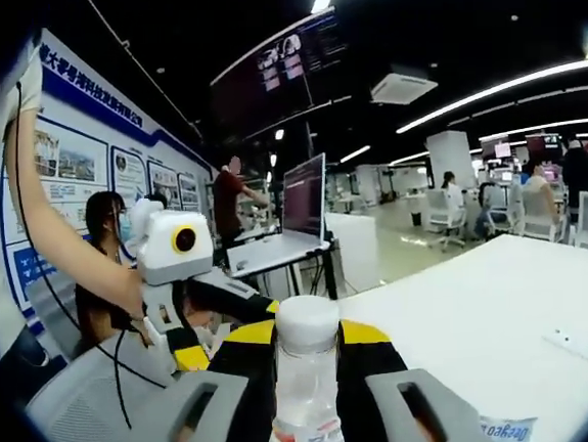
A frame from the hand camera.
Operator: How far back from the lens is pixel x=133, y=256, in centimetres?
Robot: 161.8 centimetres from the camera.
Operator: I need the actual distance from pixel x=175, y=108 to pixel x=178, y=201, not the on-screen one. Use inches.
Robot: Roughly 58.0 inches in a straight line.
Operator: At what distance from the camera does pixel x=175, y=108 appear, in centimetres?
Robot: Estimated at 260.1 centimetres.
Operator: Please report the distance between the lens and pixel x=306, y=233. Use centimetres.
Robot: I'd estimate 64.6 centimetres.
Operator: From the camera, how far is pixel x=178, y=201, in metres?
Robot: It's 3.129 metres away.
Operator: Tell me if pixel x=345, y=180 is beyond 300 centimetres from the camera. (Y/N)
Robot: Y
